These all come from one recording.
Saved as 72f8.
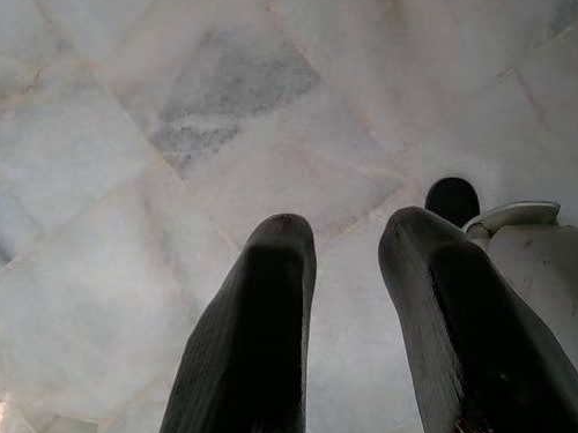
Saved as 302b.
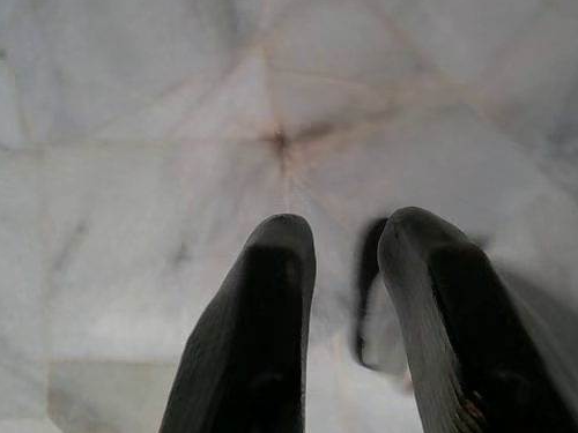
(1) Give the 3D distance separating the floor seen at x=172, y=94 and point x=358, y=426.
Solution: about 54.9cm
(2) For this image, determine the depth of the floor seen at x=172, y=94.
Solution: about 69.7cm
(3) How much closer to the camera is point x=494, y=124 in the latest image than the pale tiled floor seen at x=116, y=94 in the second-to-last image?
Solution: 9.9cm
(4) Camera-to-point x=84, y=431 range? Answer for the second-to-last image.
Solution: about 79.7cm
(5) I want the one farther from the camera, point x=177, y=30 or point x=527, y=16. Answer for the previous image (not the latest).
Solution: point x=177, y=30
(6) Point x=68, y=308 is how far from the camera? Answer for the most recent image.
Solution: about 73.2cm
